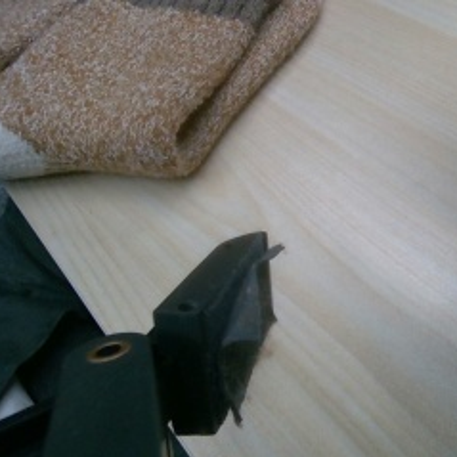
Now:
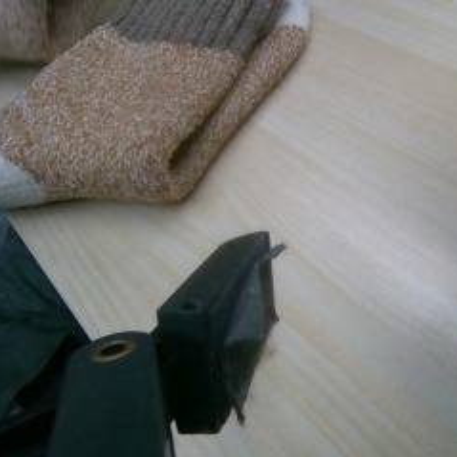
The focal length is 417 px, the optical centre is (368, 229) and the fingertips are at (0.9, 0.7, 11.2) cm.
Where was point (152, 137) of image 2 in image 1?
[158, 109]
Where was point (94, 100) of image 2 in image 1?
[97, 67]
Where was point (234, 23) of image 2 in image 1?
out of view
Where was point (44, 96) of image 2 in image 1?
[44, 62]
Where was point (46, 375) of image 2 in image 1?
[46, 353]
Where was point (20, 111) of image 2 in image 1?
[18, 77]
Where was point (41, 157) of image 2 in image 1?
[41, 126]
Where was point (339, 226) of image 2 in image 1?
[354, 207]
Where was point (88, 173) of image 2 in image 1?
[92, 144]
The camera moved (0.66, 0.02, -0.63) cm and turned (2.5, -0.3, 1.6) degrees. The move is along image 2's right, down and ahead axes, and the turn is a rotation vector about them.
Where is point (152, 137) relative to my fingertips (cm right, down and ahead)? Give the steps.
Same point in image 1: (158, 109)
Lens distortion: small
Corrected for the turn = (158, 109) rotated by (-2.5, 0.3, -1.6) degrees = (160, 135)
Parallax in x = 160 - 152 = 8 px, too small to triangulate
Depth ~ 16.7 cm
Right of the camera = (x - centre x) * depth / focal length = (152 - 368) * 16.7 / 417 = -8.7 cm
Down from the camera = (y - centre y) * depth / focal length = (137 - 229) * 16.7 / 417 = -3.7 cm
From the fingertips = (right, down, depth) - fingertips = (-8.7, -3.7, 16.7) - (0.9, 0.7, 11.2) = (-9.6, -4.4, 5.5) cm
If I closed now, would that point be between the fingertips? no
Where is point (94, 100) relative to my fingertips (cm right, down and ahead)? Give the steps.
Same point in image 1: (97, 67)
Lens distortion: small
Corrected for the turn = (97, 67) rotated by (-2.5, 0.3, -1.6) degrees = (100, 96)
Parallax in x = 100 - 94 = 6 px, too small to triangulate
Depth ~ 18.9 cm
Right of the camera = (x - centre x) * depth / focal length = (94 - 368) * 18.9 / 417 = -12.4 cm
Down from the camera = (y - centre y) * depth / focal length = (100 - 229) * 18.9 / 417 = -5.8 cm
From the fingertips = (right, down, depth) - fingertips = (-12.4, -5.8, 18.9) - (0.9, 0.7, 11.2) = (-13.3, -6.5, 7.7) cm
If I closed now, would that point be between the fingertips? no
